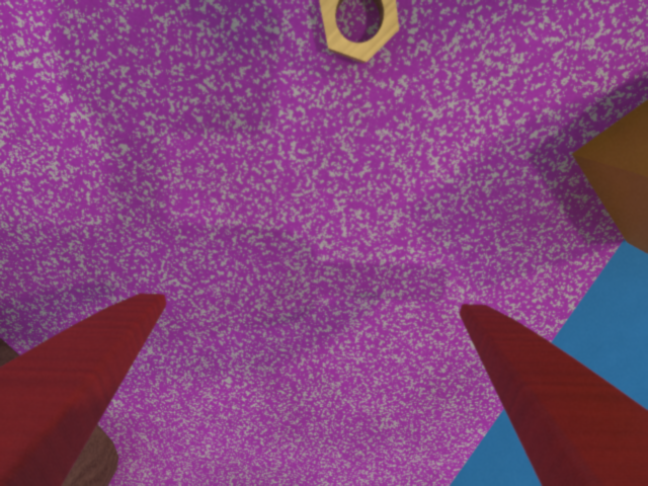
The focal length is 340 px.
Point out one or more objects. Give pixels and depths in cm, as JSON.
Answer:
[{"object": "nut", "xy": [361, 49], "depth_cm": 7.8}]

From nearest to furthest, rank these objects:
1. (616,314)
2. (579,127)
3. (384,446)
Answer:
(579,127) → (616,314) → (384,446)

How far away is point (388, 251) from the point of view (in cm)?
10.9

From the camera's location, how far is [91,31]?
3.36 inches

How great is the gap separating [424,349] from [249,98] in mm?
101

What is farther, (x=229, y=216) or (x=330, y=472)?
(x=330, y=472)

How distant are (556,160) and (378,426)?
4.65 inches

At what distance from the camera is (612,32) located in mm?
82

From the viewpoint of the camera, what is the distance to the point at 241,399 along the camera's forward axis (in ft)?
0.455

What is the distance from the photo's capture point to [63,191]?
0.339 ft

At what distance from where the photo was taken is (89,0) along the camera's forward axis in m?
0.083

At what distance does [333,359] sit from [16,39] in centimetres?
13.2

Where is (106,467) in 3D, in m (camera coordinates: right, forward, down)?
(-0.094, 0.148, 0.097)

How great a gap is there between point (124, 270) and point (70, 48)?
0.213ft

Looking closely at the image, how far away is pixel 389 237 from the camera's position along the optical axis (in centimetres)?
10.7

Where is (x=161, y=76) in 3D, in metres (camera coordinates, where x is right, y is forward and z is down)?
(-0.042, 0.089, -0.043)

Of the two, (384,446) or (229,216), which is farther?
(384,446)

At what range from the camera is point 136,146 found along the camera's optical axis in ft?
0.318
